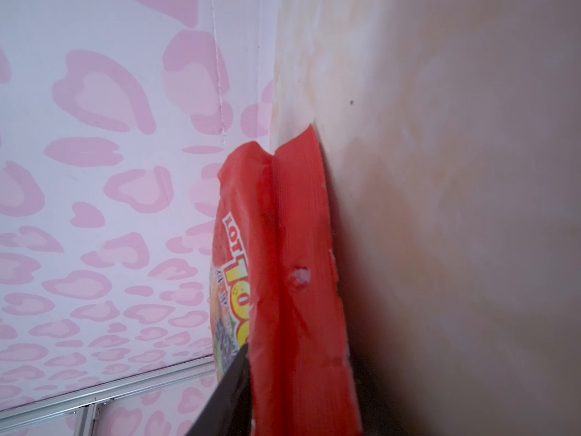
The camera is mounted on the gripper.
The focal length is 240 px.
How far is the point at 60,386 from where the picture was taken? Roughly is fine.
approximately 54 cm
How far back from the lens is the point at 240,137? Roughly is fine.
approximately 24 cm
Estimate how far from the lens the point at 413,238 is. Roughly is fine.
approximately 6 cm
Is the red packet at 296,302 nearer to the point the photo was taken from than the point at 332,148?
yes
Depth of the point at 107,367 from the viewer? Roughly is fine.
approximately 54 cm
